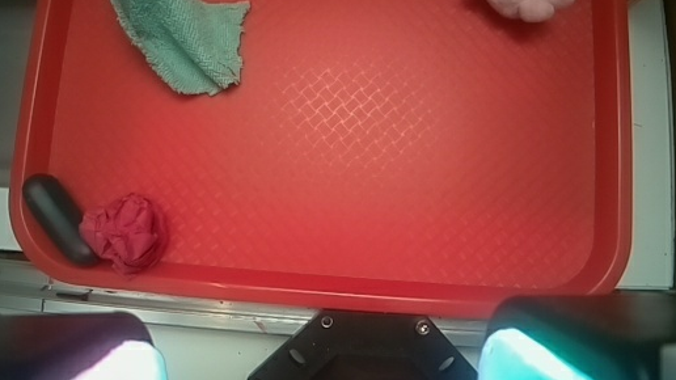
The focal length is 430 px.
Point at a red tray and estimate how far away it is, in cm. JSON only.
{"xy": [330, 250], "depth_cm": 28.5}
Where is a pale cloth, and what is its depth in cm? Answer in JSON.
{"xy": [173, 22], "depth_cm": 27.6}
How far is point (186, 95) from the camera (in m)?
0.296
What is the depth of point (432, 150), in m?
0.290
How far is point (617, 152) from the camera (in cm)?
27.8
